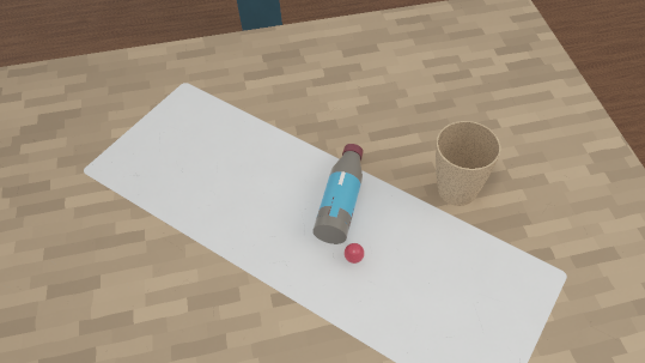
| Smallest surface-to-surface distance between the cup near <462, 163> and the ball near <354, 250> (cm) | 15 |
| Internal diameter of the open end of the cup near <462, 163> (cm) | 8 |
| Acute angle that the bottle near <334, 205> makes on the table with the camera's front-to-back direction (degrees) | 18 |
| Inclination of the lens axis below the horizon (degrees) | 53 |
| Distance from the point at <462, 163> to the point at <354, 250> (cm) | 22 |
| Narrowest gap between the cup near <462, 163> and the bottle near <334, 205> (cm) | 11 |
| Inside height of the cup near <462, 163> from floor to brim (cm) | 10 |
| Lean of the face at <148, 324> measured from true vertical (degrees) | 90 |
